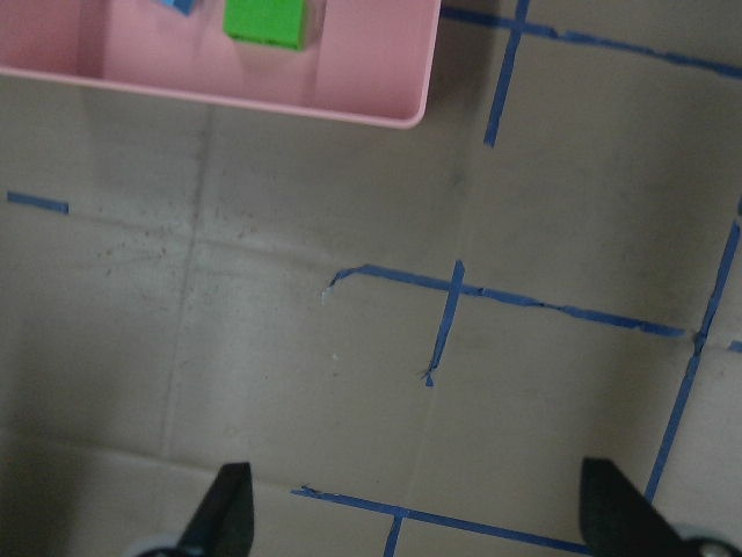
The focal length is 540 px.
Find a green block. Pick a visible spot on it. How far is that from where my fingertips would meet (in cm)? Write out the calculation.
Where the fingertips would meet: at (414, 476), depth ~ 16.0 cm
Green block: at (267, 22), depth ~ 44.1 cm
Forward = object depth - fingertip depth = 44.1 - 16.0 = 28.1 cm
Right of the fingertips ~ -10.2 cm
Down from the fingertips ~ -26.8 cm
Distance = sqrt(forward**2 + right**2 + down**2) = sqrt(28.1**2 + (-10.2)**2 + (-26.8)**2) = 40.1 cm
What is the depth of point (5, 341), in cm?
52.8
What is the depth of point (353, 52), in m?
0.471
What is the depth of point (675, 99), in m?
0.471
